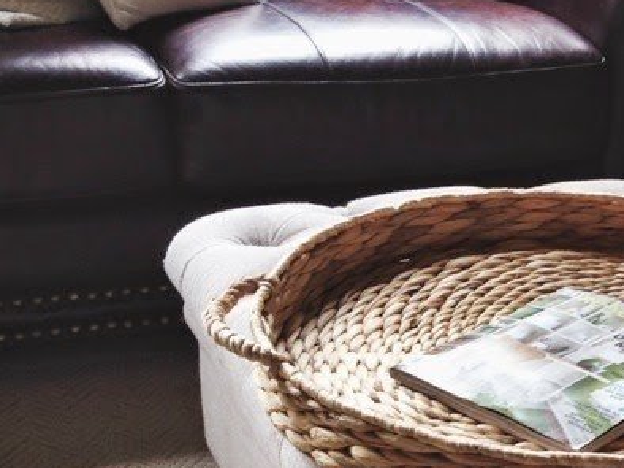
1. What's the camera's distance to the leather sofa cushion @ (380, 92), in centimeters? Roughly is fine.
321 cm
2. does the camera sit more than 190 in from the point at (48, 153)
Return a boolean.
false
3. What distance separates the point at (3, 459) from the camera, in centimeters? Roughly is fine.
294 cm
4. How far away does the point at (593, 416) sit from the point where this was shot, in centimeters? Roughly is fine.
231 cm
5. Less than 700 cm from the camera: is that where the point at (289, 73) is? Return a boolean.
true
